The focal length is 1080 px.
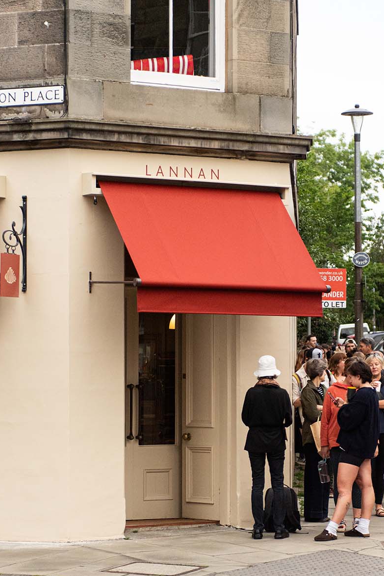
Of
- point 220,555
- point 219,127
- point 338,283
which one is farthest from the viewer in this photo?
point 338,283

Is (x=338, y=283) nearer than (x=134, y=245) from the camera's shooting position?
No

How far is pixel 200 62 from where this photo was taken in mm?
12669

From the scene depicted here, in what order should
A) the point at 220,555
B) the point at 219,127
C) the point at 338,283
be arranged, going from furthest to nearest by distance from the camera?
the point at 338,283, the point at 219,127, the point at 220,555

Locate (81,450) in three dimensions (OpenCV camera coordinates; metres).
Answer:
(-1.18, 1.74, 11.54)

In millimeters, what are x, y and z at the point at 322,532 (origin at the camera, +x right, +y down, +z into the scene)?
(1383, 2594, 11403)

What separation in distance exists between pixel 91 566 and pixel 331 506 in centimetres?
550

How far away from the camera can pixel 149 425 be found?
1295cm

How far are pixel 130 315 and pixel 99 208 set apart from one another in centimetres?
166

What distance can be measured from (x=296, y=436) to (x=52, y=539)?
30.3 ft

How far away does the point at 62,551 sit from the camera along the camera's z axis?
35.4 ft

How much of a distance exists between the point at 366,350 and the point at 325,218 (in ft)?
110

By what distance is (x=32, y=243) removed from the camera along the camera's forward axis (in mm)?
11687

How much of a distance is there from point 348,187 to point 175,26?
169 feet

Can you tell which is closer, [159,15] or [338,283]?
[159,15]

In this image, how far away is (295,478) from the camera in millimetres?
17625

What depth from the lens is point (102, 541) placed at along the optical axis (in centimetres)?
1148

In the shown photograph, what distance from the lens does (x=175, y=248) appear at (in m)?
11.5

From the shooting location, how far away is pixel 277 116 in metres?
12.6

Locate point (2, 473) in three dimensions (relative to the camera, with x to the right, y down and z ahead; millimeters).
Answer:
(-2051, 2003, 11651)

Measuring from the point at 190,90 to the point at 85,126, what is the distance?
143 centimetres

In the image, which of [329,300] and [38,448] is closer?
[38,448]

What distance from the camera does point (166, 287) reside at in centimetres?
1113
